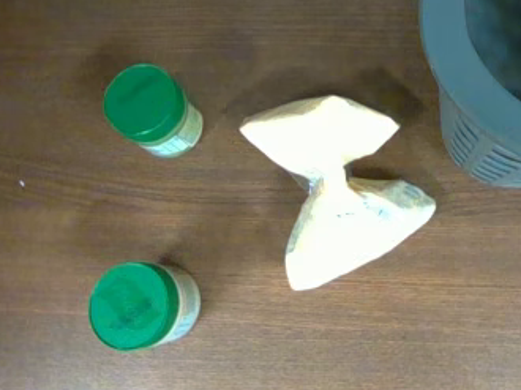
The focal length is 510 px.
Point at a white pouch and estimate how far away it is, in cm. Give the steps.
Pixel: (314, 133)
Opposite edges: (316, 98), (367, 260)
Apparent size = √((367 - 316)² + (260 - 98)²) = 170 px
True size ≈ 14.5 cm
Depth = focal length · true size / apparent size = 510 · 14.5 / 170 = 43.5 cm
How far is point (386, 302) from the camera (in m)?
0.451
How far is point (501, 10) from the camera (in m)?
0.492
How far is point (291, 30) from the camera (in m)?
0.541
